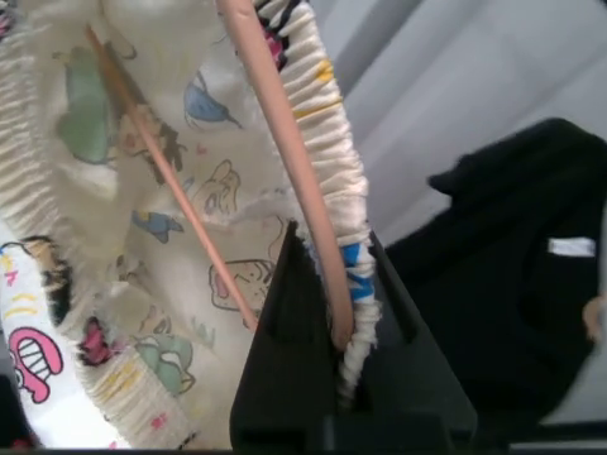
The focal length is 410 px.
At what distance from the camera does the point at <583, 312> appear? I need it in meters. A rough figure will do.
0.37

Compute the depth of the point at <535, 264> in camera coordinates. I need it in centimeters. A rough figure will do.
43

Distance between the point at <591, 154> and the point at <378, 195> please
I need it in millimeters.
663

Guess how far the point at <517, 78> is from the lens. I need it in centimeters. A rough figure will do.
79

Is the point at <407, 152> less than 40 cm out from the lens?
no

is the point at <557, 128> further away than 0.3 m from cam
yes

